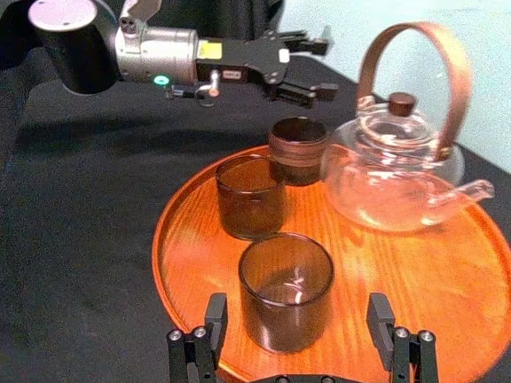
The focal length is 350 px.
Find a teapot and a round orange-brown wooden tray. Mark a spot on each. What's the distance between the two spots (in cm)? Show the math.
Teapot: pixel (391, 170), depth ≈ 31.7 cm
Round orange-brown wooden tray: pixel (446, 277), depth ≈ 30.7 cm
Difference in the image plane ≈ 10.5 cm
Depth difference = 31.7 - 30.7 = 1.0 cm
Straight-line distance = sqrt(difference in the image plane^2 + depth difference^2) = sqrt(10.5^2 + 1.0^2) = 10.5 cm
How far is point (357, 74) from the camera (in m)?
0.720
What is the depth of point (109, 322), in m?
0.269
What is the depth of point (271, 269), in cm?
28.3
